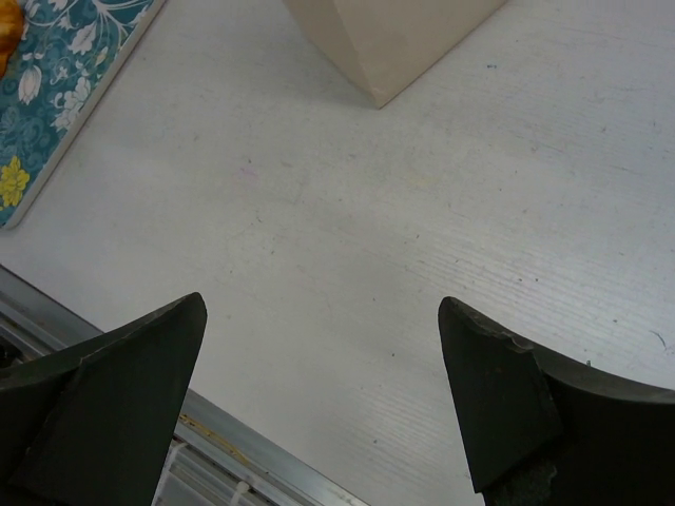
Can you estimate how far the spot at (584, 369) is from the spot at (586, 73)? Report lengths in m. 0.302 meters
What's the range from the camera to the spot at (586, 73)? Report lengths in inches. 11.9 inches
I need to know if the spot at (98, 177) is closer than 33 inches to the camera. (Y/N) Y
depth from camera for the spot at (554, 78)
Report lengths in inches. 12.1 inches
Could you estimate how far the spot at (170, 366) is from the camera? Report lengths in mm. 120 millimeters
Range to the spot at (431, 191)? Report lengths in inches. 12.6 inches
